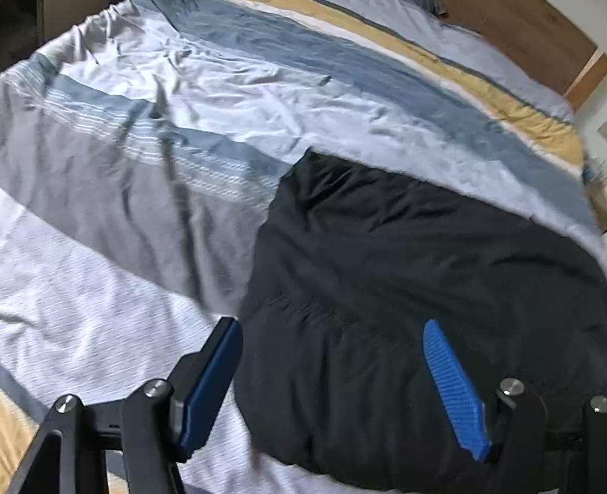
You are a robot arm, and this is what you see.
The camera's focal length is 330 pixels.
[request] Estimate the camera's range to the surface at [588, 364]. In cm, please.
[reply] approximately 24.4 cm
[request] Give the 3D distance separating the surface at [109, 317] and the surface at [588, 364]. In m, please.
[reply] approximately 0.509 m
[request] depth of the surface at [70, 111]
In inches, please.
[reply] approximately 16.7 in
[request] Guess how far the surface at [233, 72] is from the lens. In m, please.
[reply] approximately 0.601 m
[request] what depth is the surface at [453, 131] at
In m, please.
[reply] approximately 0.741 m
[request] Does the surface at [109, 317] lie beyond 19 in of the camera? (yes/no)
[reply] no
